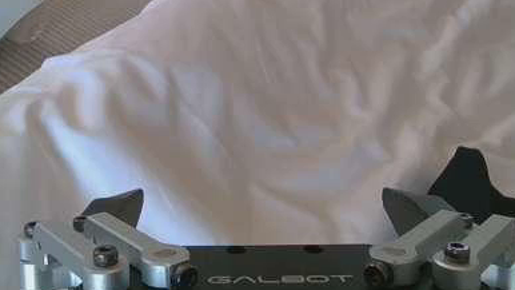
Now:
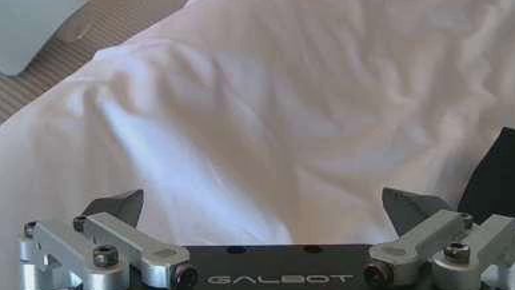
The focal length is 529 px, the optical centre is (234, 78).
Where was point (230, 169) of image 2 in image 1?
[180, 189]
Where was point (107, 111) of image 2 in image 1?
[51, 128]
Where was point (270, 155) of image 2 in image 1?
[223, 173]
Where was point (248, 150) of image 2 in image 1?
[201, 168]
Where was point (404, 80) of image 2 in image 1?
[363, 93]
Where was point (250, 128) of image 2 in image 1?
[203, 145]
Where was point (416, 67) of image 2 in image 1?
[376, 79]
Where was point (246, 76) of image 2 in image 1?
[201, 90]
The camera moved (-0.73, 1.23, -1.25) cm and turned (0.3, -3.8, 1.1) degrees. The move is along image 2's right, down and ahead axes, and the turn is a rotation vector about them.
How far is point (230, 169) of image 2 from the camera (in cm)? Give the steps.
In image 1: (180, 189)
Lens distortion: small
Without the rotation = (180, 189) rotated by (-0.3, 3.8, -1.1) degrees = (217, 192)
Disparity in y = 192 - 169 = 23 px
Pixels from centre = 192 - 78 = 114 px
Depth = (focal length * move down - pixels from centre * move ahead) / disparity = (529 * 1.23 - 114 * (-1.25)) / 23 = (650.67 - (-142.5)) / 23 = 793.17 / 23 = 34.5 cm
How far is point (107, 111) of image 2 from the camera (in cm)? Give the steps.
In image 1: (51, 128)
Lens distortion: small
Without the rotation = (51, 128) rotated by (-0.3, 3.8, -1.1) degrees = (90, 133)
Disparity in y = 133 - 111 = 22 px
Pixels from centre = 133 - 78 = 55 px
Depth = (focal length * move down - pixels from centre * move ahead) / disparity = (529 * 1.23 - 55 * (-1.25)) / 22 = (650.67 - (-68.75)) / 22 = 719.42 / 22 = 32.7 cm
